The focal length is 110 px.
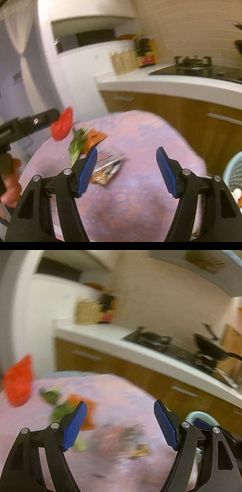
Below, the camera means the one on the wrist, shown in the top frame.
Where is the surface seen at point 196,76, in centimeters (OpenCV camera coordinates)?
(26.4, -16.0, 31.5)

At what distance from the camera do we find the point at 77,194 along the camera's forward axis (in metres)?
0.062

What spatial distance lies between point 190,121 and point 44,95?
0.981m

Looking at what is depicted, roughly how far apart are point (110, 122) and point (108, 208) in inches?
11.64

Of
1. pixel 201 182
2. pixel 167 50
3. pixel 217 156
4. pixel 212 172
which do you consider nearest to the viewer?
pixel 201 182

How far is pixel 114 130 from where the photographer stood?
0.373 m

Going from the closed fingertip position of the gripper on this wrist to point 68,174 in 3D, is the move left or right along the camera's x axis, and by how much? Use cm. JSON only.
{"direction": "left", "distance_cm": 4.7}

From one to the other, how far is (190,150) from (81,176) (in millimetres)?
246

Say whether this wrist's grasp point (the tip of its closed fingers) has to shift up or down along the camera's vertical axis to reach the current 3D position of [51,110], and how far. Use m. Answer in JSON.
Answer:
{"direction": "up", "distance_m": 0.052}

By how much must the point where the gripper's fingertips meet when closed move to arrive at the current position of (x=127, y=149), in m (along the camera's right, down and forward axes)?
(0.008, 0.035, 0.156)

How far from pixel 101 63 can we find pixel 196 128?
2.165 feet

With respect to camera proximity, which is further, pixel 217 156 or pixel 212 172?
pixel 212 172

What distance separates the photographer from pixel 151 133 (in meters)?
0.307

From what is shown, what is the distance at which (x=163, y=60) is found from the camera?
0.845 m

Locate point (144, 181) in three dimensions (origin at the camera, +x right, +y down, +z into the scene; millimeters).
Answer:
(44, 118, 199)

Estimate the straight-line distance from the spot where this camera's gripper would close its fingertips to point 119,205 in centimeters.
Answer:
12.3

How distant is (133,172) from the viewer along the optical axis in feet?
0.727

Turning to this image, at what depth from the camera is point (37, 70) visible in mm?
661

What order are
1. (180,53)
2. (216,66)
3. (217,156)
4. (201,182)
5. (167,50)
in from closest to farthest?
(201,182)
(217,156)
(216,66)
(180,53)
(167,50)

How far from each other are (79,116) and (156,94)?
18.56 inches

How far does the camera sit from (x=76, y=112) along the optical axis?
0.652 meters

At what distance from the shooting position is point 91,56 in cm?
61.8

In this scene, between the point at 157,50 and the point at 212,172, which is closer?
the point at 212,172

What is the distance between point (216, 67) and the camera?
42.2 centimetres

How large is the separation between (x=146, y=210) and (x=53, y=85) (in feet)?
2.393

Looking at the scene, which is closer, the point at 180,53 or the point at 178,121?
the point at 178,121

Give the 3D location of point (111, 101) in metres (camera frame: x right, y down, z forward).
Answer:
(-0.061, -0.121, 0.696)
